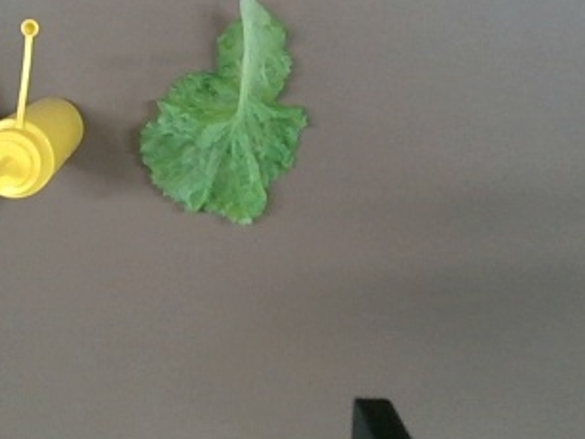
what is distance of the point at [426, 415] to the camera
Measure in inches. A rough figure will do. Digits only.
26
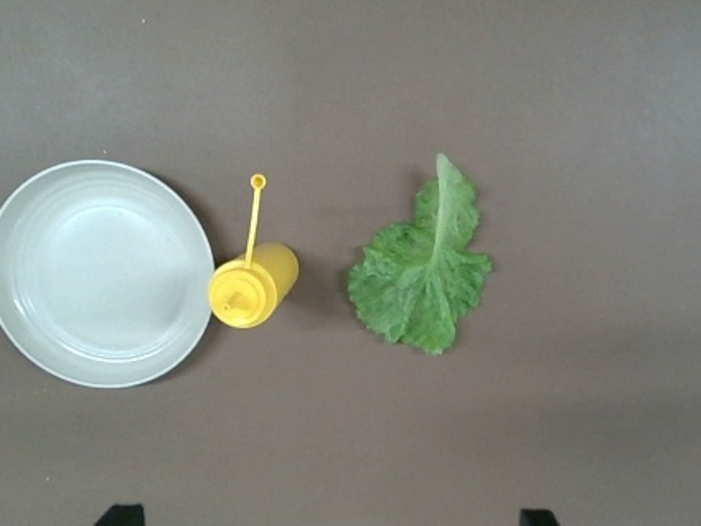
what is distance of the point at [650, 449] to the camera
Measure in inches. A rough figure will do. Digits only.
23
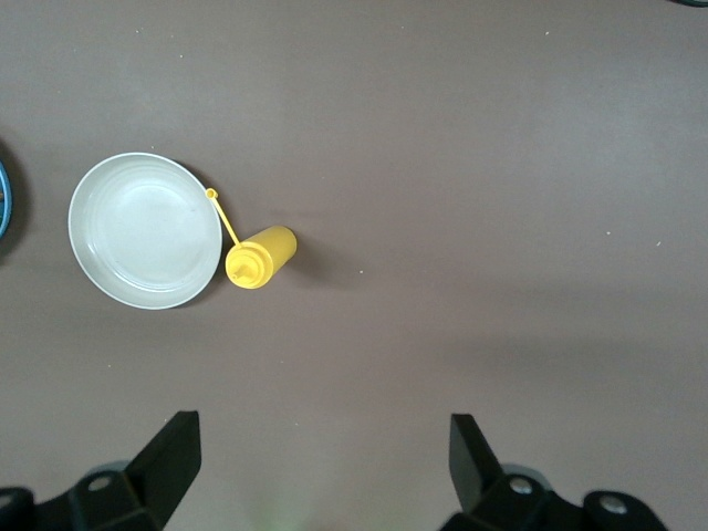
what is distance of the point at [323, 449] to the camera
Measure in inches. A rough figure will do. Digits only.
24
